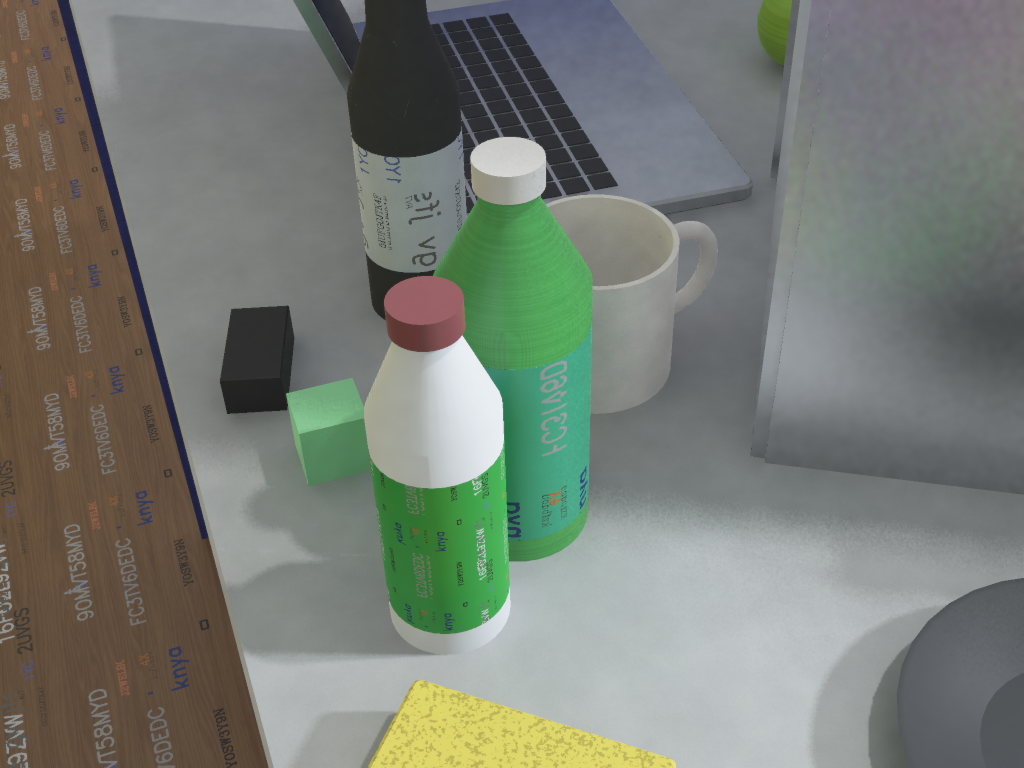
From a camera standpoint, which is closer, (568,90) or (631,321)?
(631,321)

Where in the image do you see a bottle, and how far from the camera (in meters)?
(438, 474), 0.513 meters

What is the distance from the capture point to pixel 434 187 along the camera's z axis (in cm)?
70.6

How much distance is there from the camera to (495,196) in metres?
0.516

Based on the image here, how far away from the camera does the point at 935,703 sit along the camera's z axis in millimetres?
547

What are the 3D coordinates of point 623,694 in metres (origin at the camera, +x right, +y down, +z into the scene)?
(0.049, 0.135, 0.571)

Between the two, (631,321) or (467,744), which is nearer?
(467,744)

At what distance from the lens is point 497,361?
0.546m

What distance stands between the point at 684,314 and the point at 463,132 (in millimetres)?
233

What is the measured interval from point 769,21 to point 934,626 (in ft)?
1.759

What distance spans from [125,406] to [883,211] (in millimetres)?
1490

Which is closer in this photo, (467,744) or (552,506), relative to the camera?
(467,744)

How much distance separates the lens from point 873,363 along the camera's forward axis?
0.619 metres

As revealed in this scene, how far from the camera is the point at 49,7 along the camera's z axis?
2855mm

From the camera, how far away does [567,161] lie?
87.5cm

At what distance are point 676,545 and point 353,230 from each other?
1.076ft

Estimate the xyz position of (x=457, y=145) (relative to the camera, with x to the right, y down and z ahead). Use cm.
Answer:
(-2.9, -12.9, 70.6)

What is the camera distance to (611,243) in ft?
2.399
